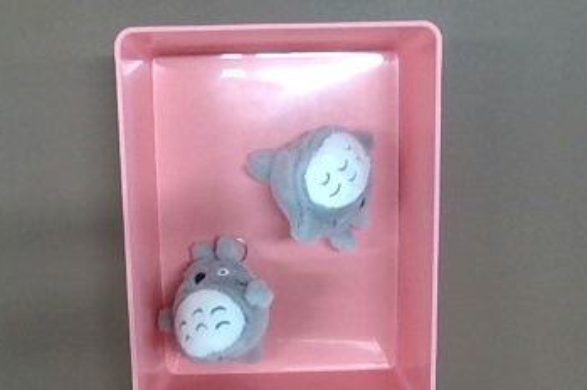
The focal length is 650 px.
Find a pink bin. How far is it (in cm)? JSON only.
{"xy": [211, 93], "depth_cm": 58.1}
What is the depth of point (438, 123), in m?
0.487
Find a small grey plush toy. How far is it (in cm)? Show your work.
Location: (217, 320)
Opposite edges: (204, 363), (230, 237)
Span in pixels = sqrt((230 - 204)^2 + (363 - 237)^2) = 129 px
True span ≈ 11.2 cm
Depth = focal length * true span / span in pixels = 650 * 11.2 / 129 = 56.4 cm
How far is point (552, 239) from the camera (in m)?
0.602
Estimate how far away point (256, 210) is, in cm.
59.7
